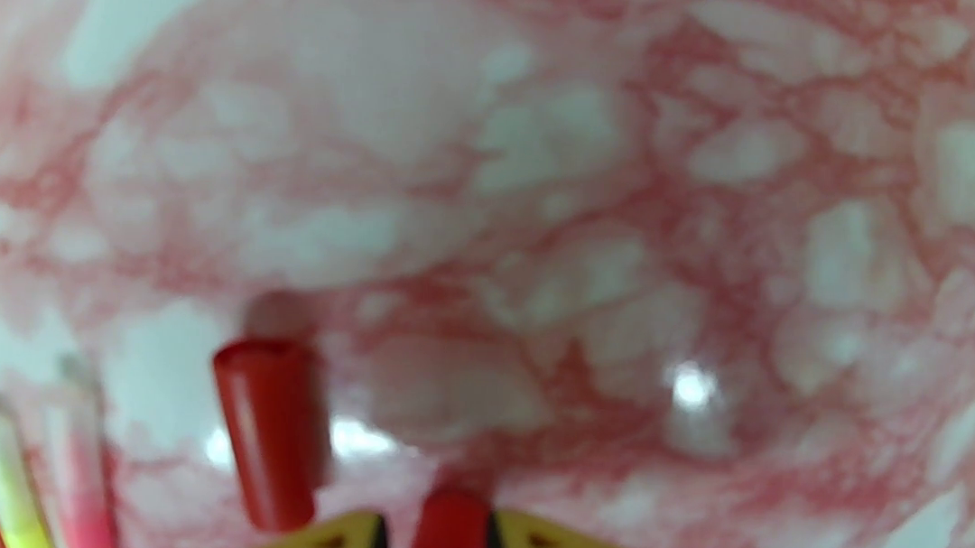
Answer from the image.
In the gripper's forward direction, the gap from the tips to the pink pen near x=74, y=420 measures 0.03 metres.
With respect to the fingers, the pink pen is located on the left.
